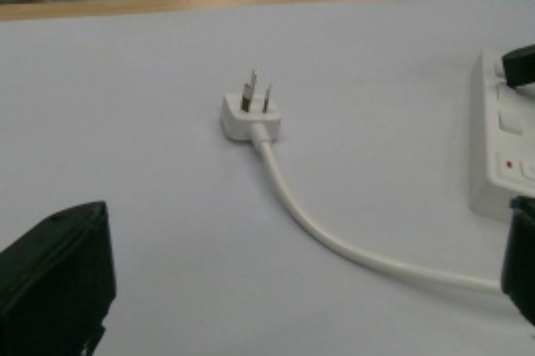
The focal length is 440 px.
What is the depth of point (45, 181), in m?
0.237
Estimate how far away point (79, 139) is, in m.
0.268
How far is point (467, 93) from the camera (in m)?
0.374
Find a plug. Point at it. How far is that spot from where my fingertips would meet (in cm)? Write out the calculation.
Where the fingertips would meet: at (299, 221), depth ≈ 11.4 cm
Plug: at (251, 117), depth ≈ 27.4 cm
Ahead = object depth − fingertip depth = 27.4 − 11.4 = 16.0 cm
Right of the fingertips ≈ -1.7 cm
Down from the fingertips ≈ -5.5 cm
Straight-line distance = √(ahead² + right² + down²) = √(16.0² + (-1.7)² + (-5.5)²) = 17.0 cm
